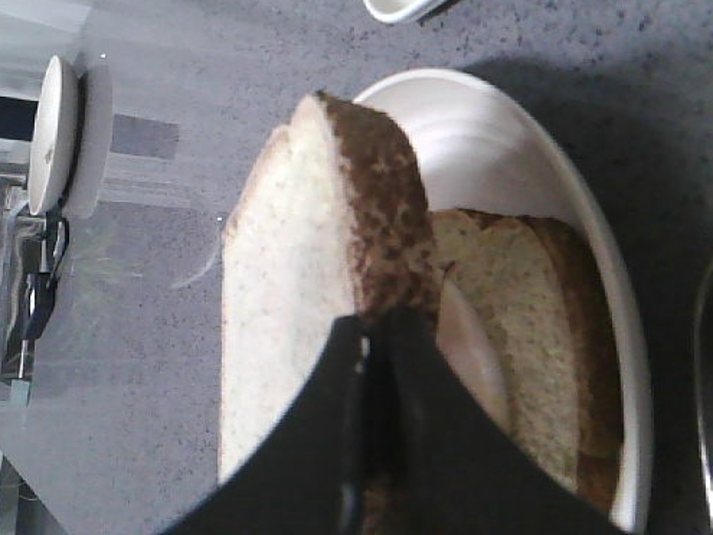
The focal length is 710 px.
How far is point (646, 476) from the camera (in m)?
0.142
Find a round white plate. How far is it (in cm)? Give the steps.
Pixel: (59, 81)
Edge pixels: (43, 212), (64, 59)
Size in pixels = sqrt((64 - 43)**2 + (212 - 59)**2) = 154 px
Real size ~ 20.2 cm
Distance = focal length * real size / size in pixels = 710 * 20.2 / 154 = 93.1 cm
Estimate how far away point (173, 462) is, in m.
0.432
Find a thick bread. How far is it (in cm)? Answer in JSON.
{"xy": [327, 232], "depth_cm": 13.3}
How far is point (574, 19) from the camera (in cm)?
20.7
